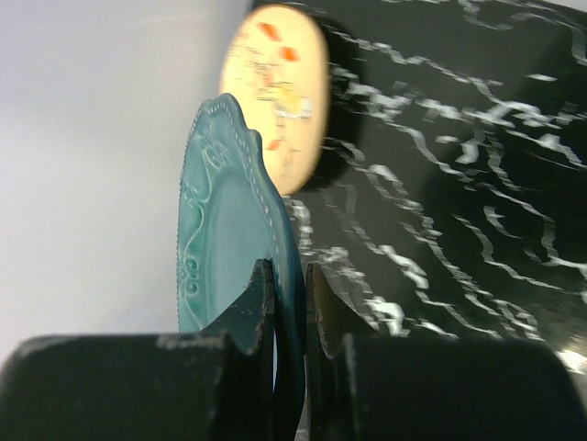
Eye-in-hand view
Checking: how far is the black marbled tabletop at <440, 166> from my camera right now?
A. 27.6 cm
B. 58.6 cm
=> A. 27.6 cm
For this image, determine the depth of the surface at <525, 148>.
A. 23.0 cm
B. 10.9 cm
=> A. 23.0 cm
Guess how far the large teal scalloped plate at <225, 249> is from the lens.
A. 12.8 cm
B. 23.8 cm
C. 6.9 cm
=> B. 23.8 cm
How far off is the round peach patterned plate at <285, 92> from whoever took this picture?
A. 39.2 cm
B. 20.3 cm
C. 145.9 cm
D. 75.6 cm
=> A. 39.2 cm
How far does the surface at <256, 140> lie from the point of view of this shot?
A. 15.0 cm
B. 43.6 cm
C. 30.5 cm
D. 21.4 cm
=> A. 15.0 cm
Measure how much further back the surface at <168, 64> is relative to the surface at <423, 107>.
A. 4.6 cm
B. 15.6 cm
C. 10.4 cm
D. 7.0 cm
=> B. 15.6 cm
